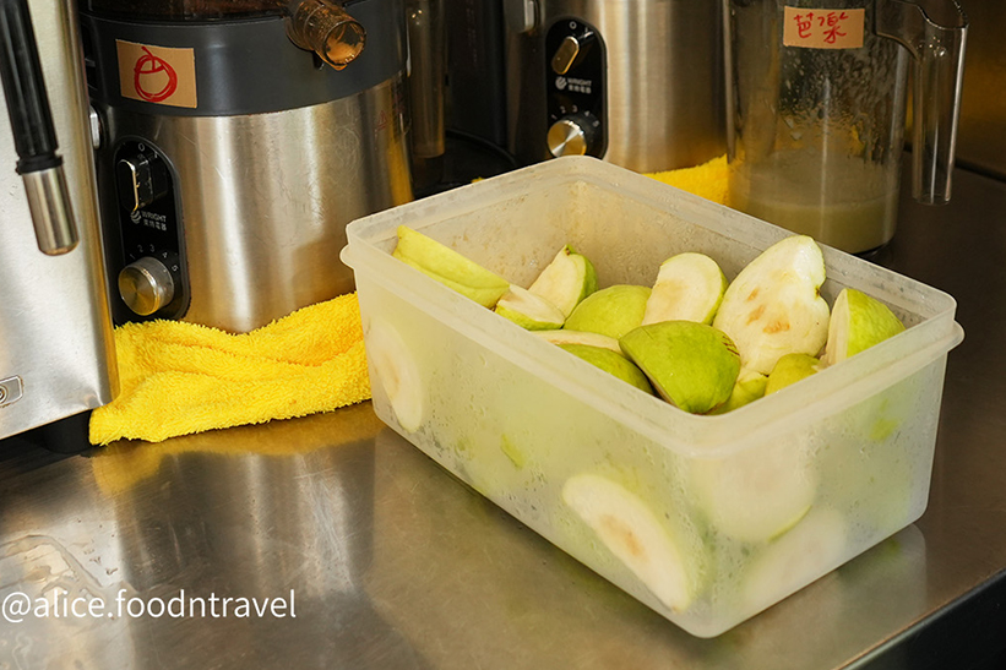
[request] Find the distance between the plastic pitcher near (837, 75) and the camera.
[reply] I'd say 51.7 in.
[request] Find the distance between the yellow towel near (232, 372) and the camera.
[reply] I'd say 46.1 in.
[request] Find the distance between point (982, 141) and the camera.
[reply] I'd say 59.9 in.
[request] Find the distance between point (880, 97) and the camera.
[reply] I'd say 52.1 in.
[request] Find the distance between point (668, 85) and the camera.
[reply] I'd say 55.9 in.
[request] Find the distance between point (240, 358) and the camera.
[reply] I'd say 46.6 in.
